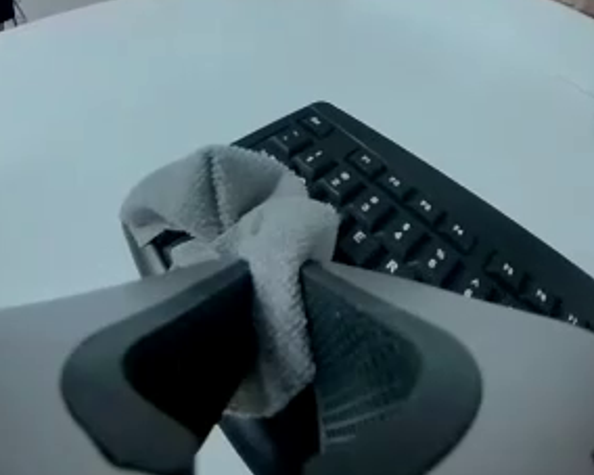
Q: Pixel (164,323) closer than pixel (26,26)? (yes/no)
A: Yes.
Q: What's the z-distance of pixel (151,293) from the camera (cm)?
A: 8.7
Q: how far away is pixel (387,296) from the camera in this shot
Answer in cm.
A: 9.2
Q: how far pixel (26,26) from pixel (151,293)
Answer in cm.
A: 41.8
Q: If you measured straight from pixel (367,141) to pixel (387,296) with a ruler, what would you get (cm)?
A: 11.0
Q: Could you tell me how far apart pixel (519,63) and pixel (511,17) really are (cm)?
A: 6.1
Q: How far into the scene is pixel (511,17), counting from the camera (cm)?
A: 28.5
